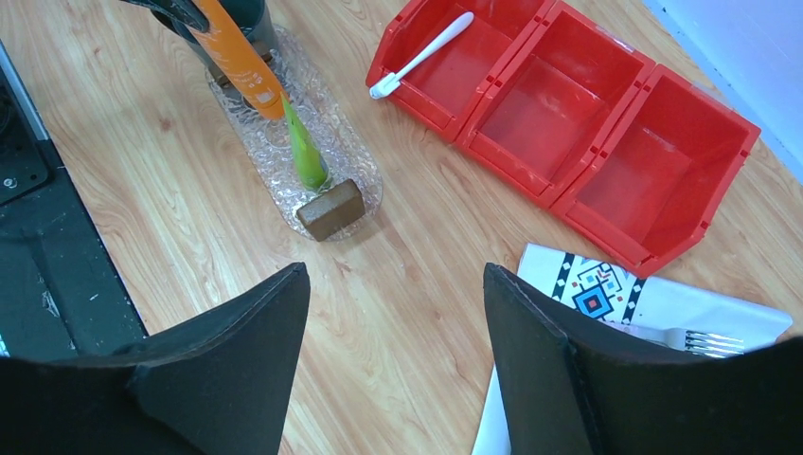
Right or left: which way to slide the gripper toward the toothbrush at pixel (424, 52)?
Right.
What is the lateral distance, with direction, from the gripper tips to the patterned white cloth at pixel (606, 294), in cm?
Right by 22.4 cm.
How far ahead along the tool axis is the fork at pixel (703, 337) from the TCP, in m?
0.097 m.
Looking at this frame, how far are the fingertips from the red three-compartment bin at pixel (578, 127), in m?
0.414 m.
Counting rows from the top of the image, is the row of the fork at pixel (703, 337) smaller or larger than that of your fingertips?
Larger.
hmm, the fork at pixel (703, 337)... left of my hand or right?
Right.
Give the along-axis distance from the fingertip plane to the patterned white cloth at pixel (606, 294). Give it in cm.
13.5 cm.
